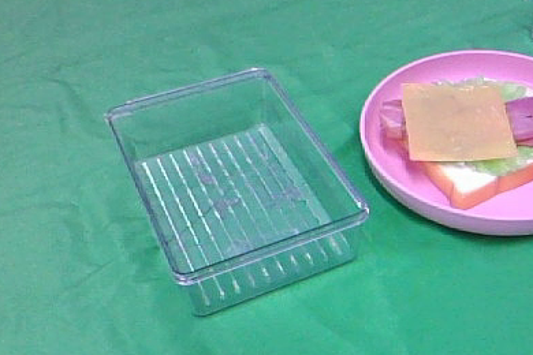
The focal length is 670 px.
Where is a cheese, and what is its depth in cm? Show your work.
Location: (457, 123)
Opposite edges: (406, 122), (509, 122)
Apparent size = 509 - 406 = 103 px
Real size: about 8.0 cm
Distance = focal length * real size / apparent size = 670 * 8.0 / 103 = 52.0 cm
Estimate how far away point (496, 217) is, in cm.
46.3
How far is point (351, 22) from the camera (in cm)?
69.6
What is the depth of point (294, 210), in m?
0.510
